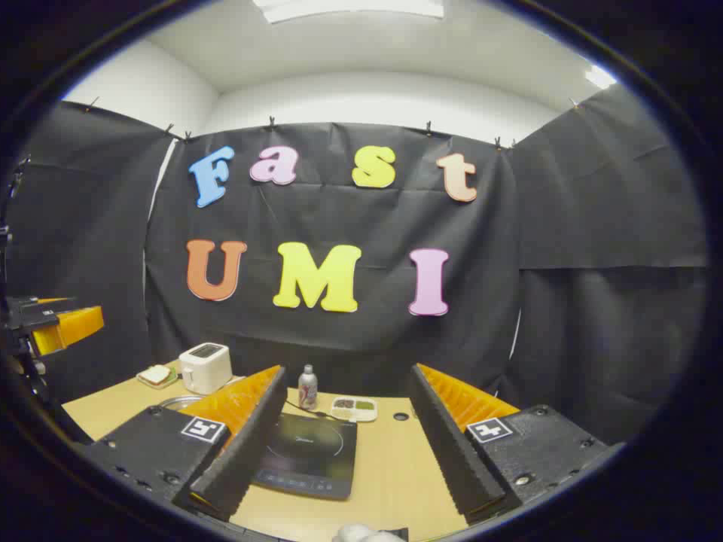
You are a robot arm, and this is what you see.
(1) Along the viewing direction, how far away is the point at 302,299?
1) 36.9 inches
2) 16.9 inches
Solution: 1
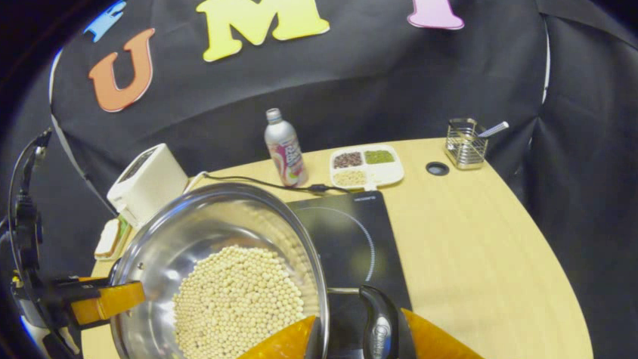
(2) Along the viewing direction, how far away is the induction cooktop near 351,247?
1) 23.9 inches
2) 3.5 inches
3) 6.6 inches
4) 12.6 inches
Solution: 4
